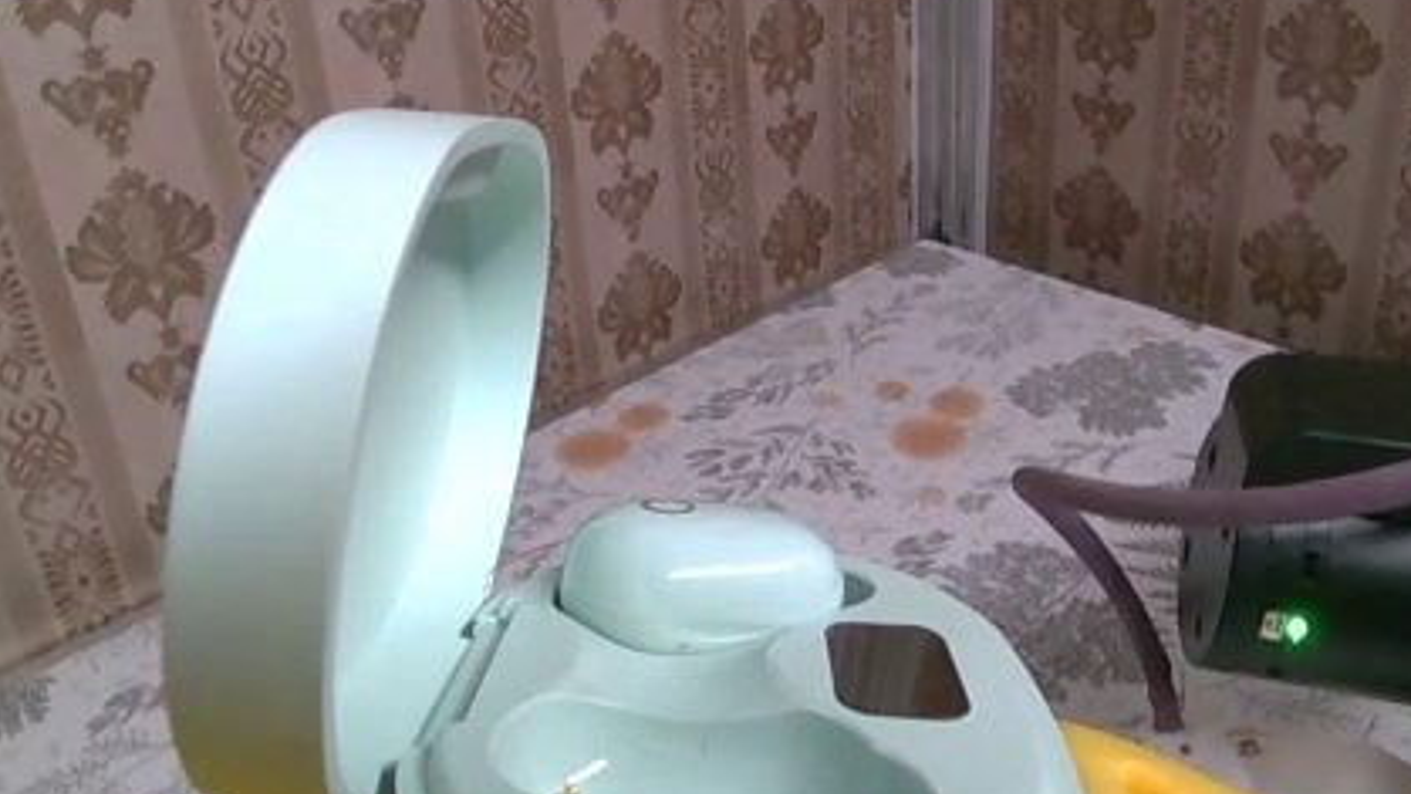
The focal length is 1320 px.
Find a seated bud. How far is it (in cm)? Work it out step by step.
Position in the image: (693, 569)
Edge pixels: (562, 577), (838, 577)
Size in the image = 838 - 562 = 276 px
Physical size ≈ 2.0 cm
Distance = focal length × physical size / size in the image = 1320 × 2.0 / 276 = 9.6 cm
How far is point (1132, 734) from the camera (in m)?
0.51
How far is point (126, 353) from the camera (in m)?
0.61
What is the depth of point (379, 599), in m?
0.08
